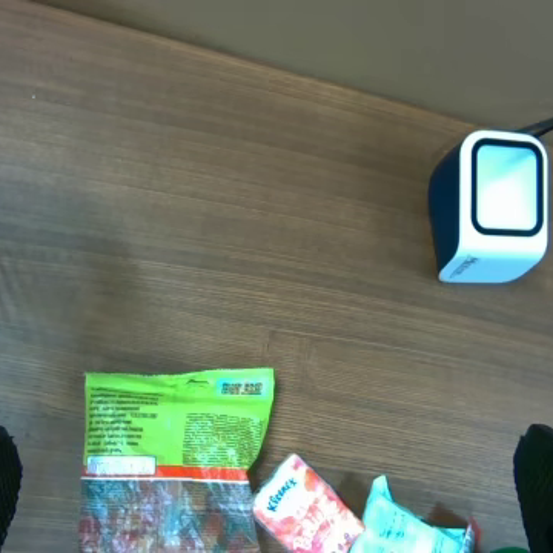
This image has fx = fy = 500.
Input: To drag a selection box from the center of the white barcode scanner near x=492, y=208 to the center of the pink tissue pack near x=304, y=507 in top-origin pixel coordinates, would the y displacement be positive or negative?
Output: positive
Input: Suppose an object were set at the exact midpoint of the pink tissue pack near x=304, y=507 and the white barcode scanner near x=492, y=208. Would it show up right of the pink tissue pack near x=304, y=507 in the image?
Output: yes
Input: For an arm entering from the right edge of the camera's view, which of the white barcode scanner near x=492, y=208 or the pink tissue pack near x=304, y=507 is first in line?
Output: the white barcode scanner
